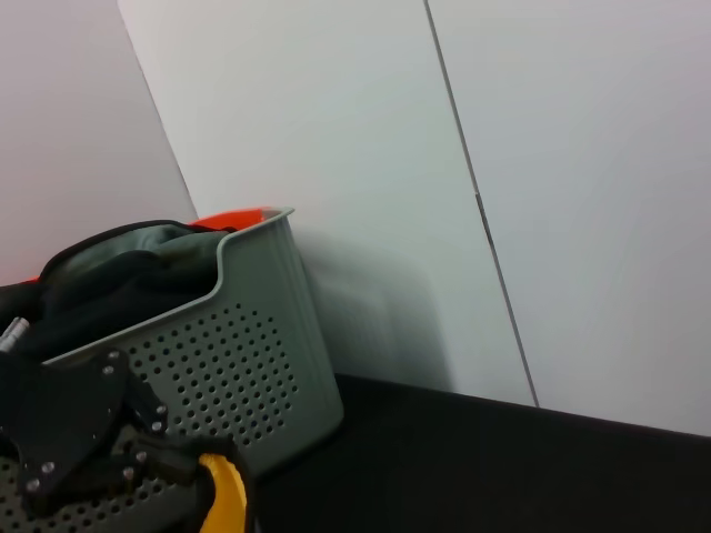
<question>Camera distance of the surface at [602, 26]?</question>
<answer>39.9 cm</answer>
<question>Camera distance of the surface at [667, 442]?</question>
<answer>44.7 cm</answer>
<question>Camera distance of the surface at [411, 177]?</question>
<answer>55.3 cm</answer>
